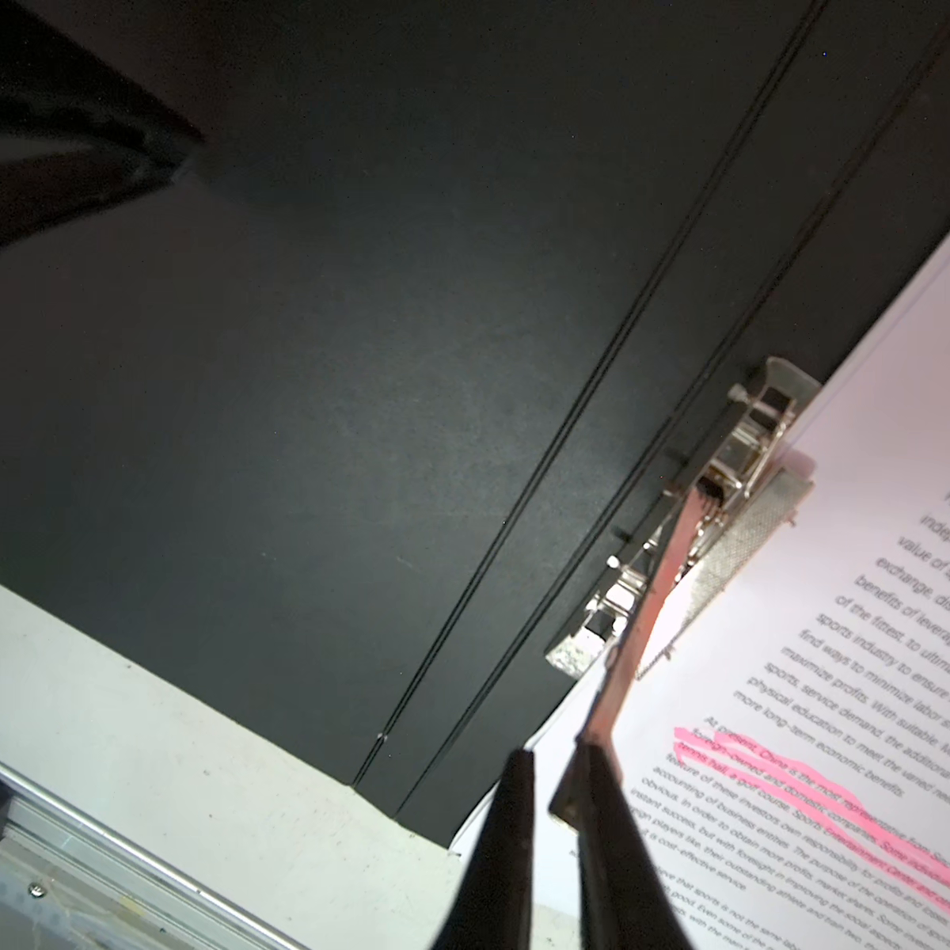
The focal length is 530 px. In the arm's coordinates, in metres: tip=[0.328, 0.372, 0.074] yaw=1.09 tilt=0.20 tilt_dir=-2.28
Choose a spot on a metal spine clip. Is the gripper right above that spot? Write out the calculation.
Metal spine clip: at (713, 493)
Spot straight below the gripper: (588, 580)
Offset right in the image ~ 0.029 m
Offset up in the image ~ 0.028 m
Image right, in the arm's axes = (cos(yaw), sin(yaw)) = (cos(1.09), sin(1.09)) = (0.462, 0.887)
Image up, in the arm's axes = (-sin(yaw), cos(yaw)) = (-0.887, 0.462)
Move = offset right * image right + offset up * image up = 0.029 * (0.462, 0.887) + 0.028 * (-0.887, 0.462) = (-0.011, 0.039) m
New position = tip + move = (0.328, 0.372) + (-0.011, 0.039) = (0.317, 0.411) m
Length of the move = sqrt((-0.011)**2 + 0.039**2) = 0.041 m
Lined up (within 0.02 m)? 0.041 >= 0.02, so no
